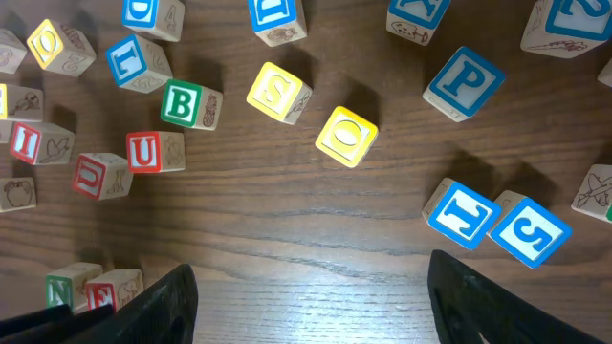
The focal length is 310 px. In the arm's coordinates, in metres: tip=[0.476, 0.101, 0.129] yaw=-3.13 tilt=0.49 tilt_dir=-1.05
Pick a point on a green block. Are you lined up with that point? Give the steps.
Green block: pixel (184, 92)
Going straight down, the gripper lands at: (349, 218)
Offset right in the image ≈ -0.114 m
Offset up in the image ≈ 0.088 m
Image right, in the arm's axes = (cos(yaw), sin(yaw)) = (cos(-3.13), sin(-3.13)) = (-1.000, -0.012)
Image up, in the arm's axes = (-sin(yaw), cos(yaw)) = (0.012, -1.000)
Move = offset right · image right + offset up · image up = -0.114 · (-1.000, -0.012) + 0.088 · (0.012, -1.000) = (0.115, -0.087) m
Goal = tip + move = (0.476, 0.101) + (0.115, -0.087) = (0.591, 0.014) m
Distance to move = √(0.115² + (-0.087)²) = 0.144 m
Lined up (within 0.02 m)? 0.144 ≥ 0.02, so no
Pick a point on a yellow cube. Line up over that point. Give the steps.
Yellow cube: pixel (347, 137)
Going straight down, the gripper lands at: (349, 218)
Offset right in the image ≈ 0.001 m
Offset up in the image ≈ 0.055 m
Image right, in the arm's axes = (cos(yaw), sin(yaw)) = (cos(-3.13), sin(-3.13)) = (-1.000, -0.012)
Image up, in the arm's axes = (-sin(yaw), cos(yaw)) = (0.012, -1.000)
Move = offset right · image right + offset up · image up = 0.001 · (-1.000, -0.012) + 0.055 · (0.012, -1.000) = (0.000, -0.055) m
Goal = tip + move = (0.476, 0.101) + (0.000, -0.055) = (0.476, 0.046) m
Distance to move = √(0.000² + (-0.055)²) = 0.055 m
Lined up already (within 0.02 m)? 0.055 ≥ 0.02, so no
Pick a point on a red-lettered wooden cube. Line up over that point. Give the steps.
Red-lettered wooden cube: pixel (156, 147)
Going straight down, the gripper lands at: (349, 218)
Offset right in the image ≈ -0.138 m
Offset up in the image ≈ 0.050 m
Image right, in the arm's axes = (cos(yaw), sin(yaw)) = (cos(-3.13), sin(-3.13)) = (-1.000, -0.012)
Image up, in the arm's axes = (-sin(yaw), cos(yaw)) = (0.012, -1.000)
Move = offset right · image right + offset up · image up = -0.138 · (-1.000, -0.012) + 0.050 · (0.012, -1.000) = (0.139, -0.048) m
Goal = tip + move = (0.476, 0.101) + (0.139, -0.048) = (0.615, 0.053) m
Distance to move = √(0.139² + (-0.048)²) = 0.147 m
Lined up already (within 0.02 m)? 0.147 ≥ 0.02, so no
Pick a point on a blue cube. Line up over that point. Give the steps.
Blue cube: pixel (530, 232)
Going straight down, the gripper lands at: (349, 218)
Offset right in the image ≈ 0.102 m
Offset up in the image ≈ 0.002 m
Image right, in the arm's axes = (cos(yaw), sin(yaw)) = (cos(-3.13), sin(-3.13)) = (-1.000, -0.012)
Image up, in the arm's axes = (-sin(yaw), cos(yaw)) = (0.012, -1.000)
Move = offset right · image right + offset up · image up = 0.102 · (-1.000, -0.012) + 0.002 · (0.012, -1.000) = (-0.102, -0.003) m
Goal = tip + move = (0.476, 0.101) + (-0.102, -0.003) = (0.374, 0.098) m
Distance to move = √((-0.102)² + (-0.003)²) = 0.102 m
Lined up already (within 0.02 m)? 0.102 ≥ 0.02, so no
